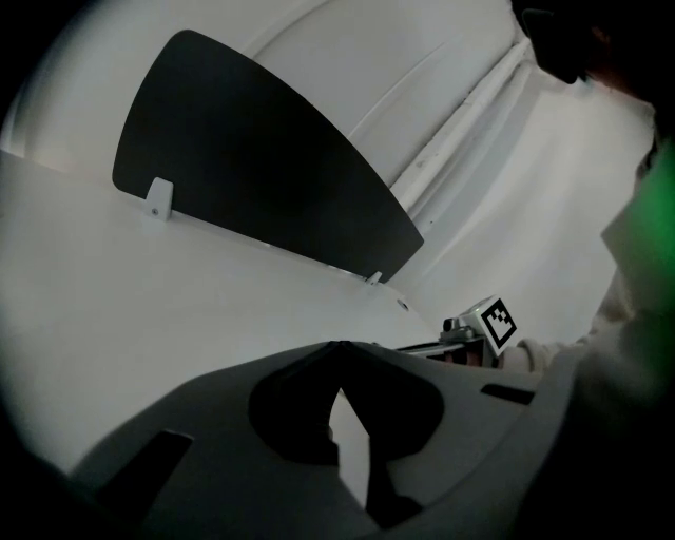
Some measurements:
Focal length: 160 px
1. Point to a black divider panel, then give the depth in centimetres.
(265, 169), 21 centimetres
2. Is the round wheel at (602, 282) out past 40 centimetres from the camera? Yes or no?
Not in frame.
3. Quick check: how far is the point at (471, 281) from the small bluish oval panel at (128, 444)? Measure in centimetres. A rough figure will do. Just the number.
Not visible.
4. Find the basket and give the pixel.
Not visible.
